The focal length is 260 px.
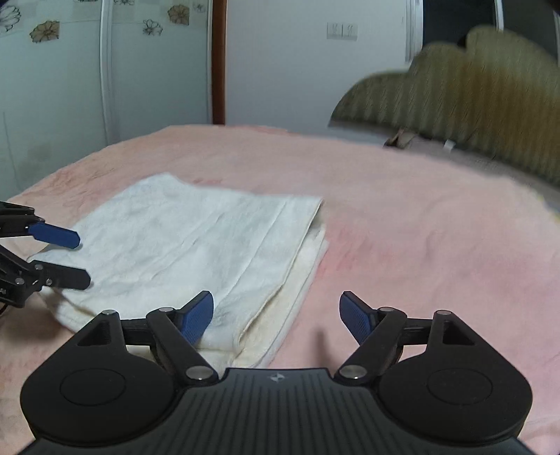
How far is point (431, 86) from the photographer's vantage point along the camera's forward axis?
3.340 ft

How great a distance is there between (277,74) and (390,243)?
1381 millimetres

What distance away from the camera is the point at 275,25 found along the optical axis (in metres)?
1.134

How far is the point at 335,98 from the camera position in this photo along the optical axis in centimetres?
126.2

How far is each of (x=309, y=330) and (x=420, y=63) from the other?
1.415 meters

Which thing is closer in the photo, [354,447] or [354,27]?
[354,447]

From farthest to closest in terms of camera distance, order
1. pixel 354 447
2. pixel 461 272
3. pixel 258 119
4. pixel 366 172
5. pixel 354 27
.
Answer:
1. pixel 258 119
2. pixel 354 27
3. pixel 366 172
4. pixel 461 272
5. pixel 354 447

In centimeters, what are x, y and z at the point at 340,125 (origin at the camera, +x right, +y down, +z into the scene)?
(30.7, -63.1, 132.7)

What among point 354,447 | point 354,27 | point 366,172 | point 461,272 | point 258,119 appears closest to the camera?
point 354,447

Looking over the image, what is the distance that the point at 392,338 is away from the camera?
0.246 ft

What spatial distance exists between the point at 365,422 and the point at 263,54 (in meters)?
1.653

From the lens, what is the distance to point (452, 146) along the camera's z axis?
3.677 feet

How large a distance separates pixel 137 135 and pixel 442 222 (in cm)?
133.5

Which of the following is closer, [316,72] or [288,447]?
[288,447]

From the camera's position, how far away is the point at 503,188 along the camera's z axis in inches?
20.94

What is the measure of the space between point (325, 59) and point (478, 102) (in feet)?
2.843

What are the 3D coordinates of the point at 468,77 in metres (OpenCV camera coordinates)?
(0.958, -0.842, 0.909)

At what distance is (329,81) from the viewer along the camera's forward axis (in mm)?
1225

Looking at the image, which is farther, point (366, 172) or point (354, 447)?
point (366, 172)

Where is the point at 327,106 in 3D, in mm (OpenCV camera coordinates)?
(236, -734, 1302)

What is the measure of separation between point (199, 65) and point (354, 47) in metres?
0.937

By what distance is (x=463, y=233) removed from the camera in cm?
33.8

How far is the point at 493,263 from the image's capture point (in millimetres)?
275
